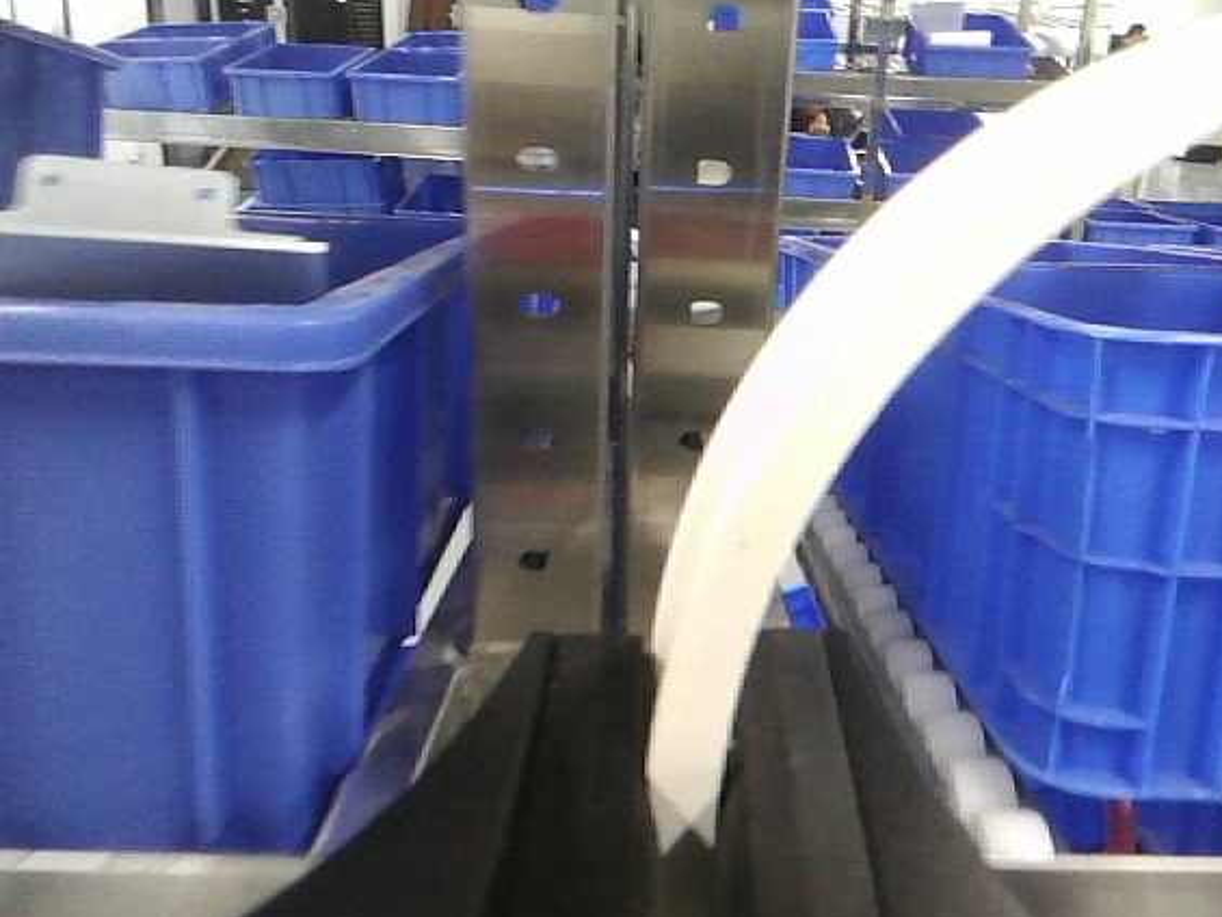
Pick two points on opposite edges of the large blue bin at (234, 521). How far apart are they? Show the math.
Real span ~ 18.9 cm
Edge pixels: (234, 254), (234, 848)
Span in the image = 848 - 254 = 594 px
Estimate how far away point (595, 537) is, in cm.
37.9
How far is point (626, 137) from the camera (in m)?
0.35
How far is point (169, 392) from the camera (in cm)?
28.1
